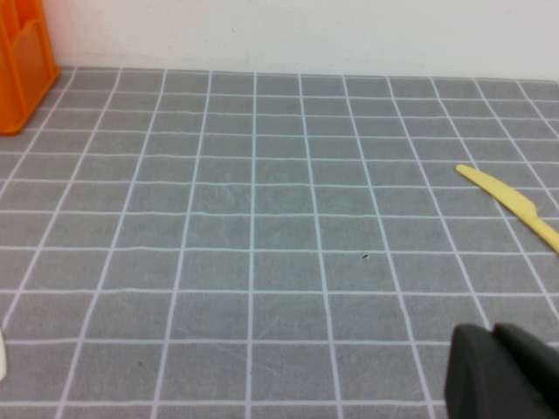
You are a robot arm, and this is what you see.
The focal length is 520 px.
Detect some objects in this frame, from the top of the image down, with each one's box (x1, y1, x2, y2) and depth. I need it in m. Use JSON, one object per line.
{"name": "orange plastic bin", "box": [0, 0, 60, 134], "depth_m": 0.479}
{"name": "yellow plastic knife", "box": [456, 164, 559, 254], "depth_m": 0.416}

